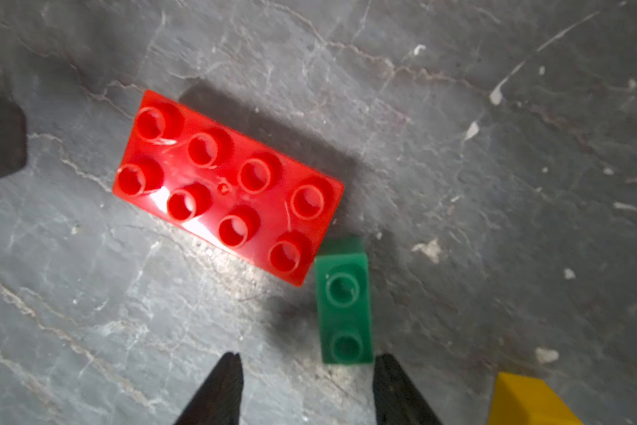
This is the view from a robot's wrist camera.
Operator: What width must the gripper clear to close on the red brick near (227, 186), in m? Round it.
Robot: 0.03
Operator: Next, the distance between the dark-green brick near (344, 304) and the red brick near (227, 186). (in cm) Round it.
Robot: 5
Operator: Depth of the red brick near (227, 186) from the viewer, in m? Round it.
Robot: 0.09
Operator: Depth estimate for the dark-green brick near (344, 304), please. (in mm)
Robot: 88
